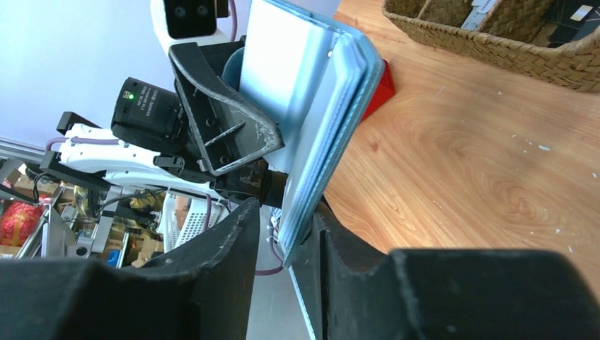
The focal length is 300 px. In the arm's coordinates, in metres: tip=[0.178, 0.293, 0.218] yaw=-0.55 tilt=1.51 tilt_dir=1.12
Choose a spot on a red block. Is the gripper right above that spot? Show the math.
Red block: pixel (386, 88)
Going straight down, the gripper lands at: (502, 266)
Offset right in the image ≈ -0.054 m
Offset up in the image ≈ 0.241 m
Image right, in the arm's axes = (cos(yaw), sin(yaw)) = (cos(-0.55), sin(-0.55)) = (0.853, -0.523)
Image up, in the arm's axes = (-sin(yaw), cos(yaw)) = (0.523, 0.853)
Move = offset right * image right + offset up * image up = -0.054 * (0.853, -0.523) + 0.241 * (0.523, 0.853) = (0.080, 0.234) m
Goal = tip + move = (0.178, 0.293) + (0.080, 0.234) = (0.258, 0.527) m
Length of the move = sqrt(0.080^2 + 0.234^2) = 0.247 m
Lined up (within 0.02 m)? 0.247 >= 0.02, so no
